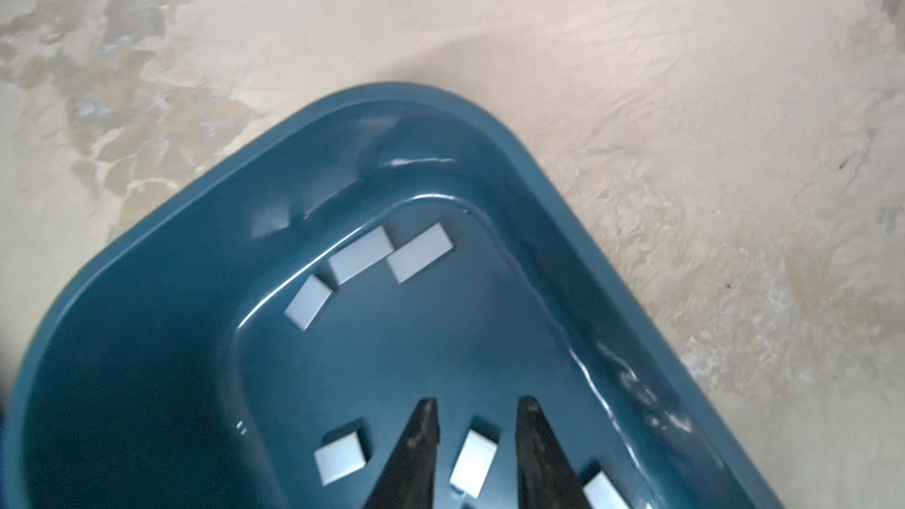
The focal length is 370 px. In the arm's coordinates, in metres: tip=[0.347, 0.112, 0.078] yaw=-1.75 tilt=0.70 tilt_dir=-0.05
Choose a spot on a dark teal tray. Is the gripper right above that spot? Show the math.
Dark teal tray: at (178, 404)
Where the gripper would land: (489, 380)
Error right in the picture ≈ -0.114 m
Error up in the picture ≈ -0.005 m
Picture right, in the arm's axes = (cos(yaw), sin(yaw)) = (cos(-1.75), sin(-1.75)) = (-0.178, -0.984)
Picture up, in the arm's axes = (-sin(yaw), cos(yaw)) = (0.984, -0.178)
Move = error right · picture right + error up · picture up = -0.114 · (-0.178, -0.984) + (-0.005) · (0.984, -0.178) = (0.015, 0.113) m
Goal = tip + move = (0.347, 0.112) + (0.015, 0.113) = (0.362, 0.225) m
Distance to move = √(0.015² + 0.113²) = 0.114 m
Lined up (within 0.02 m)? 0.114 ≥ 0.02, so no
